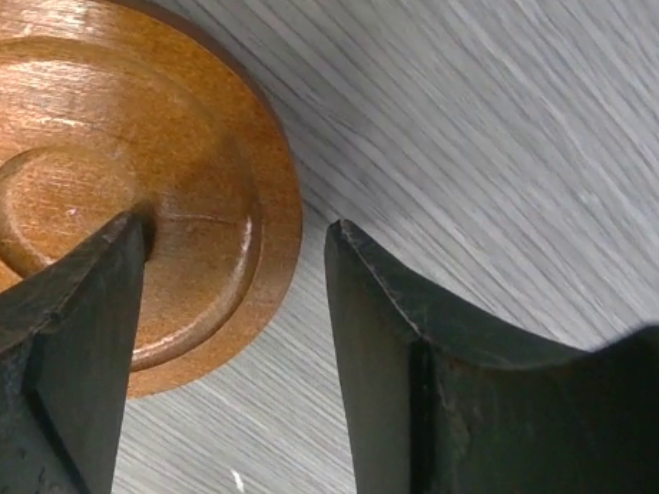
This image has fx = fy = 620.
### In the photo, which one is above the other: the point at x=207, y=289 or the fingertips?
the fingertips

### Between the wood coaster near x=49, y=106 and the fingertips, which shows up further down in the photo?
the fingertips

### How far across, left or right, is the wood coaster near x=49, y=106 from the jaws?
39 millimetres left

